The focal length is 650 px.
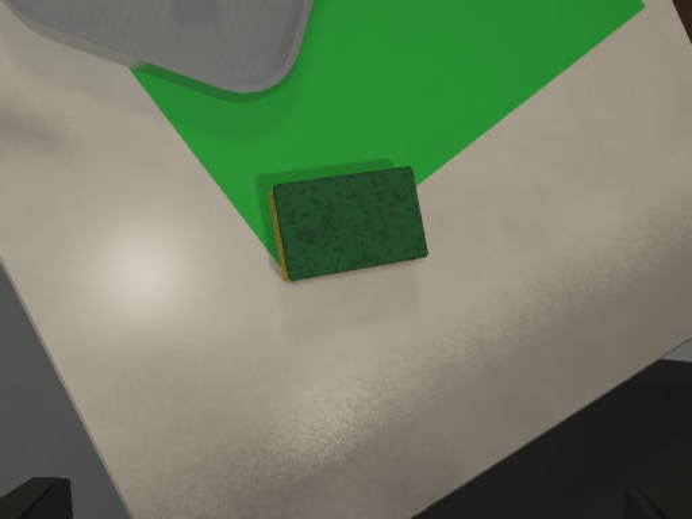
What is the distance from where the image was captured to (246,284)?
408 mm

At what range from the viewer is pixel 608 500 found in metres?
0.524

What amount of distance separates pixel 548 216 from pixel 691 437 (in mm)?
252

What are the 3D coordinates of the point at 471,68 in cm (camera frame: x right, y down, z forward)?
(8.8, -13.5, 46.1)

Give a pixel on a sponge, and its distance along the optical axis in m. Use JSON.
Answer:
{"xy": [346, 223], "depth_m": 0.401}

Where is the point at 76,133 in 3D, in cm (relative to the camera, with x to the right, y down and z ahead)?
(-16.1, -7.5, 38.8)

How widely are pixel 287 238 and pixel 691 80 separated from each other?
0.354 m

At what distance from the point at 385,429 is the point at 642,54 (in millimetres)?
345

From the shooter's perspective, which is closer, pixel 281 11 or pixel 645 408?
pixel 281 11

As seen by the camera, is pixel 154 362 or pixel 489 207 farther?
pixel 489 207

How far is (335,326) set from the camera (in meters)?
0.421

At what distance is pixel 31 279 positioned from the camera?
0.376 m

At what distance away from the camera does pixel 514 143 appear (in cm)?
46.6

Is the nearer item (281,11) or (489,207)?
(281,11)

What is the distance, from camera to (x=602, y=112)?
48.7cm

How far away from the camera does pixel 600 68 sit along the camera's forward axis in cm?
49.0

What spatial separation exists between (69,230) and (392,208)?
0.638 ft

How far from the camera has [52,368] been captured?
96.1cm
